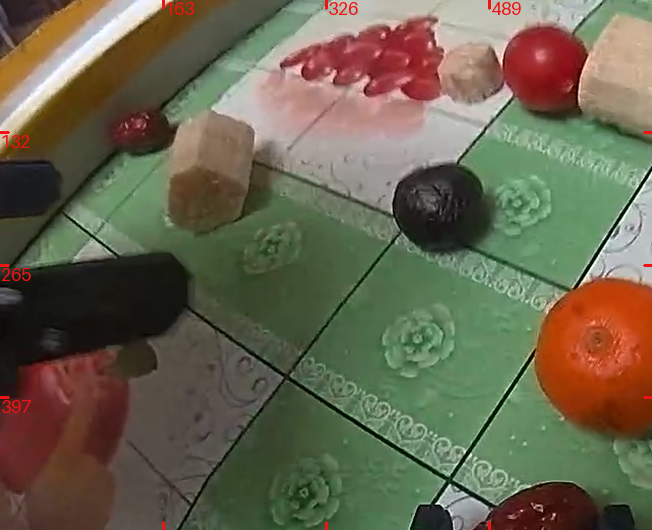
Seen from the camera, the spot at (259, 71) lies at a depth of 28.6cm.
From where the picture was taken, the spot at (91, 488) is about 18.3cm away.
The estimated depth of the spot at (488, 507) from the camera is 13.1cm.
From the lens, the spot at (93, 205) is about 27.7cm away.
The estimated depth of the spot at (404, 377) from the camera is 16.1cm.
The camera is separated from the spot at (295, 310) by 18.9cm.
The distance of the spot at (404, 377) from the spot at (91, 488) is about 10.9cm.
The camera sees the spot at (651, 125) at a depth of 16.5cm.
